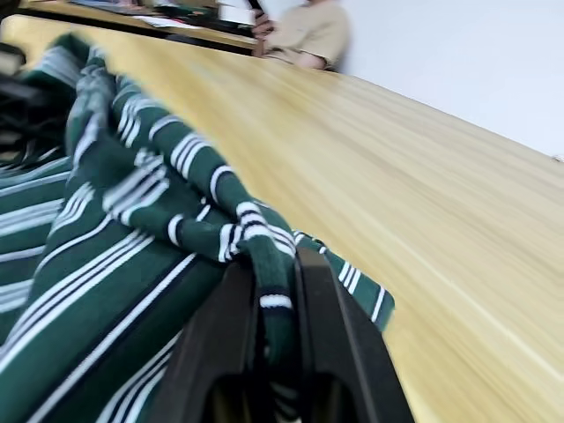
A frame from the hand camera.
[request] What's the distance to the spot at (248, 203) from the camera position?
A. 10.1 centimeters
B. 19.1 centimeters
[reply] A
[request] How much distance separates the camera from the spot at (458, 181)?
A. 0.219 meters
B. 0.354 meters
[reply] B
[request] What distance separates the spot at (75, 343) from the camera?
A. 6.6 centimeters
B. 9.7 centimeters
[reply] B
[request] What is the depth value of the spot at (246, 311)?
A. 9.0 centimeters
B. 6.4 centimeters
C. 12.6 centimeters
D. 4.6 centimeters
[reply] B
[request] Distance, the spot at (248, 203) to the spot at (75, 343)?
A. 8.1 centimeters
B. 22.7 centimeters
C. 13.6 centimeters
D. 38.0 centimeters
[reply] A
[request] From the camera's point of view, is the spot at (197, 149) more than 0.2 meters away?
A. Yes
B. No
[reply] B
